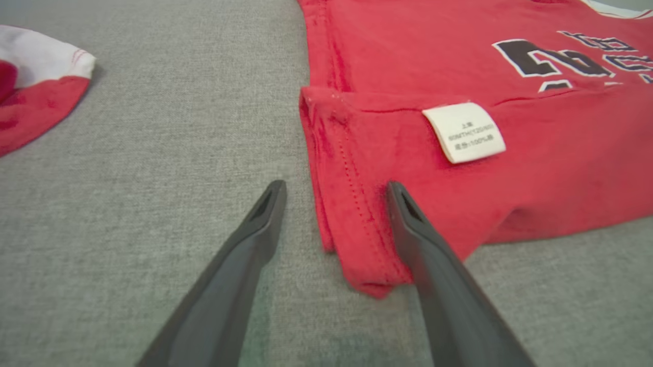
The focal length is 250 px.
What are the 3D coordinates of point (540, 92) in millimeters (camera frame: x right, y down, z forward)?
(133, -52, 150)

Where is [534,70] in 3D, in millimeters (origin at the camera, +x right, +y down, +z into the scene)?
(137, -69, 158)

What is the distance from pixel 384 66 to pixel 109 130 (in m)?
0.154

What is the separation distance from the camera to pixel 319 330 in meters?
0.080

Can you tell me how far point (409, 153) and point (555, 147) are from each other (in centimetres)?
8.0

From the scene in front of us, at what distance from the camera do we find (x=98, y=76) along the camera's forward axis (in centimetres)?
14.2

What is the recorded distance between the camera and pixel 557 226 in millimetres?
103

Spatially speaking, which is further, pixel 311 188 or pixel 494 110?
pixel 494 110

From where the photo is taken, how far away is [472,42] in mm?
186

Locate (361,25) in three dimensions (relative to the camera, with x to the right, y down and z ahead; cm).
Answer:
(2.7, -11.3, 18.5)

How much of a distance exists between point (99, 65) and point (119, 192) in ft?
0.349

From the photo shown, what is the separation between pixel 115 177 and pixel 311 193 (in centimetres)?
8.5

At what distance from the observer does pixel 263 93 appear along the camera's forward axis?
0.137m

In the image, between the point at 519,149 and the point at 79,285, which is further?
the point at 519,149

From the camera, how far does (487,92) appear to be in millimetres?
151

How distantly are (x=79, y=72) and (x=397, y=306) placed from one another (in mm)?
197

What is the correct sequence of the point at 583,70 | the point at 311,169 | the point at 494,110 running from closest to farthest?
1. the point at 311,169
2. the point at 494,110
3. the point at 583,70

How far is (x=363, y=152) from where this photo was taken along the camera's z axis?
11.4cm

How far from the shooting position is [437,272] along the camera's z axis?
0.068 m

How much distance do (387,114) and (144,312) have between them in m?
0.127

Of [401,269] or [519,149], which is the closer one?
[401,269]

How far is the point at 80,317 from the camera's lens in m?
0.078

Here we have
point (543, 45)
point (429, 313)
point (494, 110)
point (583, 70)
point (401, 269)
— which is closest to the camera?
point (429, 313)
